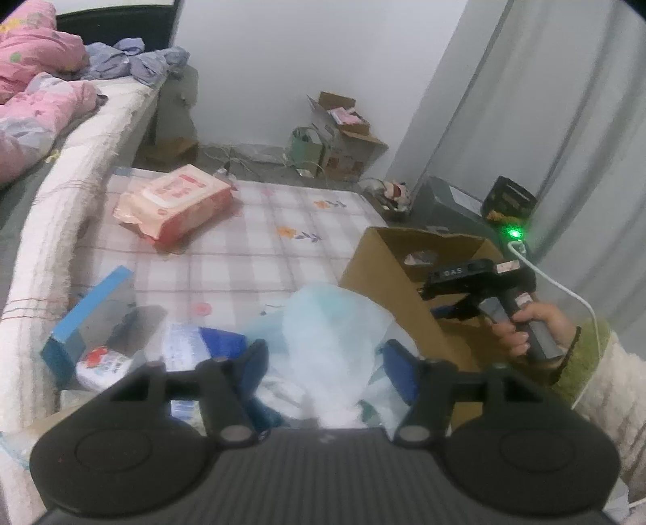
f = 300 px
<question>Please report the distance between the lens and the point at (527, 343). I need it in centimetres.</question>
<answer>30.1 cm</answer>
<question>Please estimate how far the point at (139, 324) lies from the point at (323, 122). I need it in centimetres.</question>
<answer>171.2 cm</answer>
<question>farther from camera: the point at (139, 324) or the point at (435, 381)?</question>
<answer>the point at (139, 324)</answer>
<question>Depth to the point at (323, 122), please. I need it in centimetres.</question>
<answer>167.4 cm</answer>
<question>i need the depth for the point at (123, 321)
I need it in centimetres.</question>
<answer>27.0 cm</answer>
